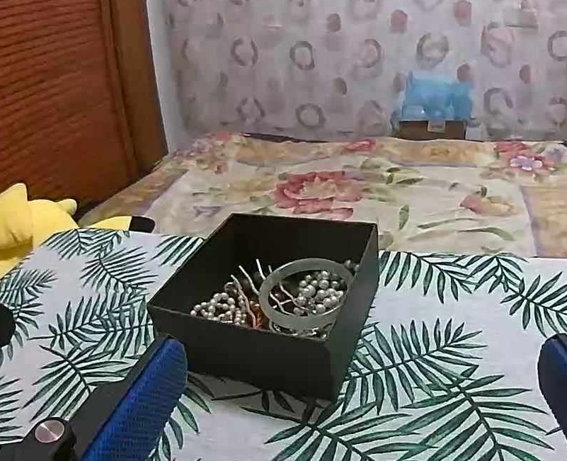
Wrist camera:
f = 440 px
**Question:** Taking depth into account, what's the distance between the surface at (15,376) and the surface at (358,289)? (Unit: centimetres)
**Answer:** Somewhere around 29.7 cm.

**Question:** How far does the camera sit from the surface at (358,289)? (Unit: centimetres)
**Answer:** 28.1 cm or so.

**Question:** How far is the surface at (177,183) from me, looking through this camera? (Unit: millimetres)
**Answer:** Estimated at 1280 mm.

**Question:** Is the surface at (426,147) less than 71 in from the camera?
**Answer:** Yes.

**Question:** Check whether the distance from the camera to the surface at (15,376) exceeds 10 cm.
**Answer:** Yes.

